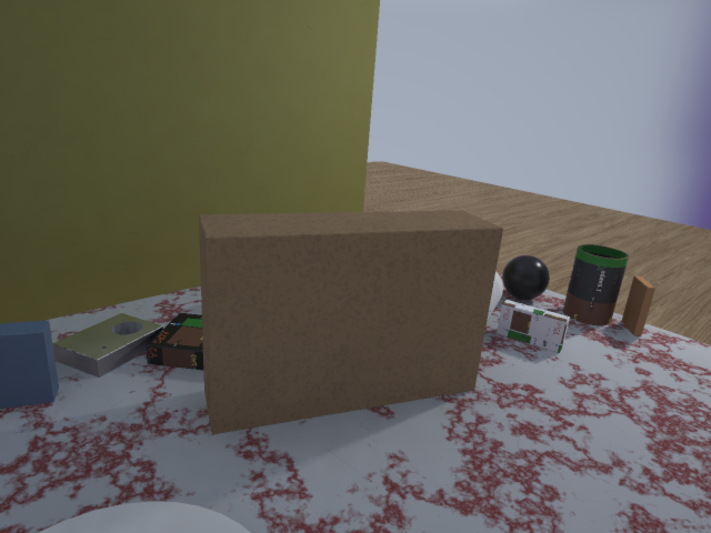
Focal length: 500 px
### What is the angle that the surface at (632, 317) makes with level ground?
Around 89°.

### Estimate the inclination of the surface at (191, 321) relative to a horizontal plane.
Around 0°.

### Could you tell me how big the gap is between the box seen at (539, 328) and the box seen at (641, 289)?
Around 4.8 inches.

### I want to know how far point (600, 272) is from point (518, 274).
Around 4.2 inches.

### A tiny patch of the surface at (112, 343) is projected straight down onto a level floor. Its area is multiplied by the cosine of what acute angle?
Around 1°.

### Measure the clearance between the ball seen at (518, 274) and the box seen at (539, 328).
Around 3.7 inches.

